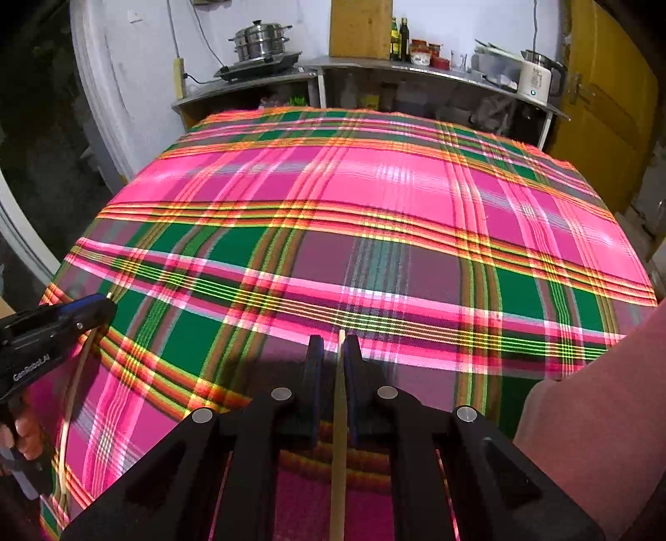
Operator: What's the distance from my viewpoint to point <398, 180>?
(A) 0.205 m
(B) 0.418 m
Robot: A
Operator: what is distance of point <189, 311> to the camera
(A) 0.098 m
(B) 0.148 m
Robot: B
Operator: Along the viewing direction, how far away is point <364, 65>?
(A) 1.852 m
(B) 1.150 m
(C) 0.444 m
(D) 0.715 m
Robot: D
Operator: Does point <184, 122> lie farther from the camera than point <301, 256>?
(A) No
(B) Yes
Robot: B
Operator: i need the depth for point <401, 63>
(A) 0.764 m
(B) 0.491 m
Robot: A
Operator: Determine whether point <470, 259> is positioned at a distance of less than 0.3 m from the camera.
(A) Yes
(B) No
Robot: A
